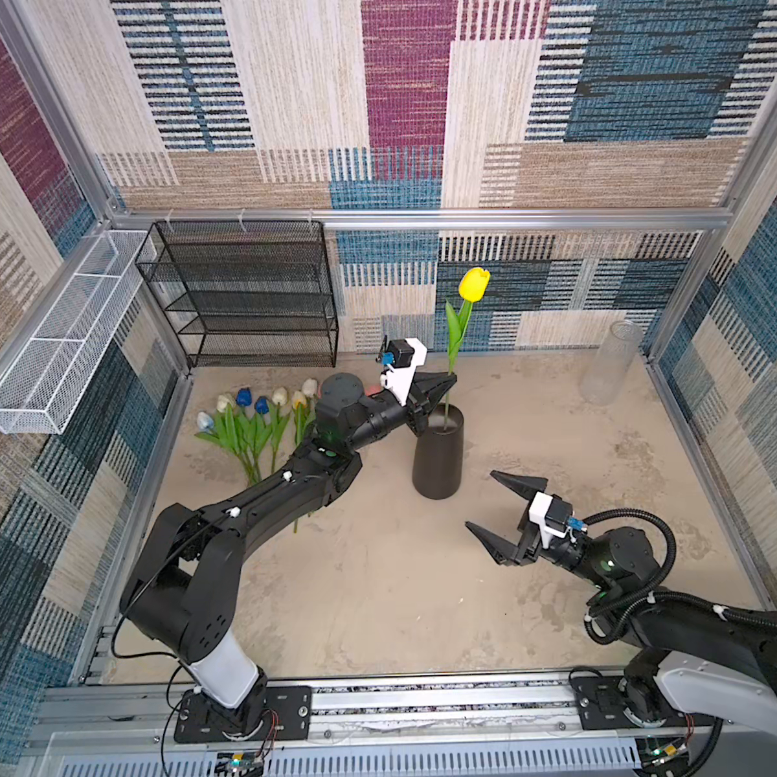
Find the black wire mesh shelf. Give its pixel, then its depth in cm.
(235, 300), 113.9 cm
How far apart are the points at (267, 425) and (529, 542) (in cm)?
65.3
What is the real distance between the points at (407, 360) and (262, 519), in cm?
28.2
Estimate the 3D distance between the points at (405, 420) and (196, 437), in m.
0.57
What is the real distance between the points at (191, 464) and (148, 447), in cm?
14.4
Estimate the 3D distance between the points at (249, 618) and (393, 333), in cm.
71.8
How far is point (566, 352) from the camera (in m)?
1.28
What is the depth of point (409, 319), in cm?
120.5
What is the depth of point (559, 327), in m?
1.24
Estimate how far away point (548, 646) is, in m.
0.81
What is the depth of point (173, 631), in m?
0.45
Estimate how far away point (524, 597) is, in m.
0.86
